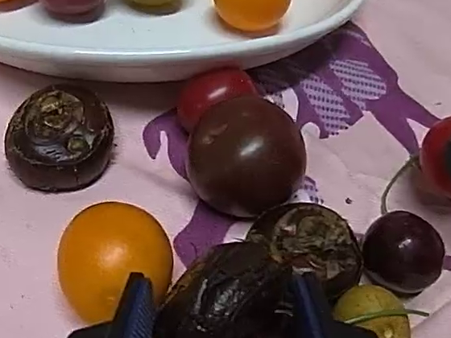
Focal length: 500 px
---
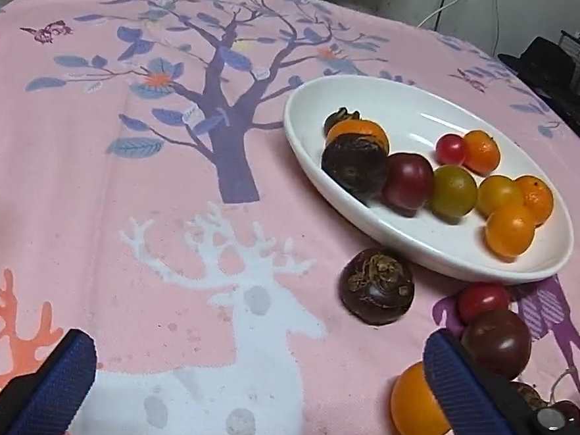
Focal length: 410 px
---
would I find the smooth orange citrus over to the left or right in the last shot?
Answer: Right
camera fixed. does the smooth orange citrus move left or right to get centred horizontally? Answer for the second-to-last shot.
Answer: Right
